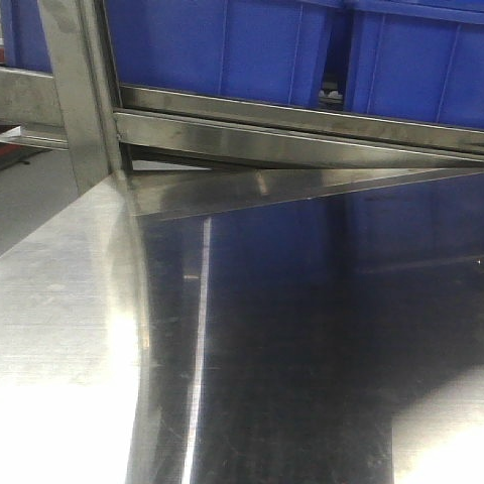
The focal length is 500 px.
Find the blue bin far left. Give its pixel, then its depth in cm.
(25, 42), 70.6 cm
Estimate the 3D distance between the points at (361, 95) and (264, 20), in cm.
16.6
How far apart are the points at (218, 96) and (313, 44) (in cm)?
15.2
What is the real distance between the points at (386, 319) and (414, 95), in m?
0.461
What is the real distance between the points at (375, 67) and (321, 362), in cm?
50.8
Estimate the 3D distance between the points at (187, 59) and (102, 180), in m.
0.205
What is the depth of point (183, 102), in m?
0.679
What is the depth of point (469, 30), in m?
0.662
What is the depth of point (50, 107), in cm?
68.3
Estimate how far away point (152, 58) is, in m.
0.705
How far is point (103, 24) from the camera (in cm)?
63.3
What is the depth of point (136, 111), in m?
0.682
